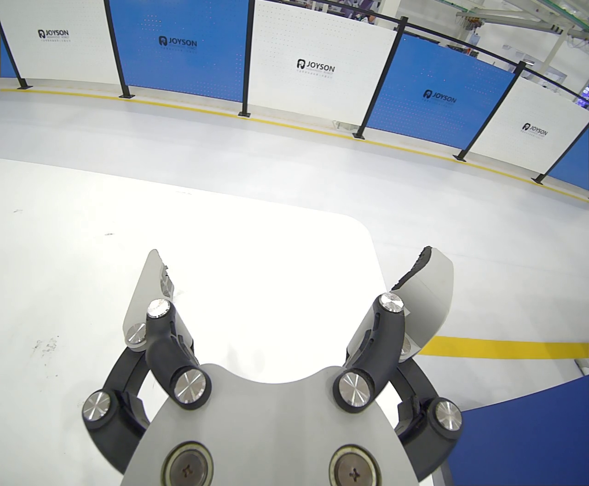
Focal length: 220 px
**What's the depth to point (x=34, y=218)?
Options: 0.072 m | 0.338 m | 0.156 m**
0.338 m

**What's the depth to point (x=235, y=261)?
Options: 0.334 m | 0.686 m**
0.334 m

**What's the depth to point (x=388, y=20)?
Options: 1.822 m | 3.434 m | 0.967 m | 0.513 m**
1.822 m

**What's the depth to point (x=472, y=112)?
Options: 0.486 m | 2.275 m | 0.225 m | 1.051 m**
2.275 m

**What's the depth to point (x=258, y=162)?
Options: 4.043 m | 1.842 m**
1.842 m

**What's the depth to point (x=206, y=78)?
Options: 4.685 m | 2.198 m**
2.198 m

